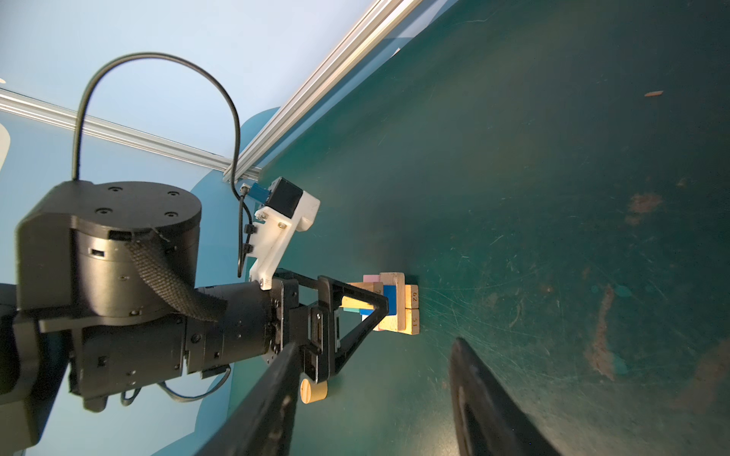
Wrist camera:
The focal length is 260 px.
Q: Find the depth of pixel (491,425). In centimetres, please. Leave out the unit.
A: 6.3
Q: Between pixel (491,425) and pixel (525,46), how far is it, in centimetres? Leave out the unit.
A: 31.4
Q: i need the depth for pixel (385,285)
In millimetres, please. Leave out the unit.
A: 288
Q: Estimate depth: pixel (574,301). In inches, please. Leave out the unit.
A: 7.7
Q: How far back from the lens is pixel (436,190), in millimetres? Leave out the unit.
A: 310
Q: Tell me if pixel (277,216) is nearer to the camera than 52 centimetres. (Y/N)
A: Y
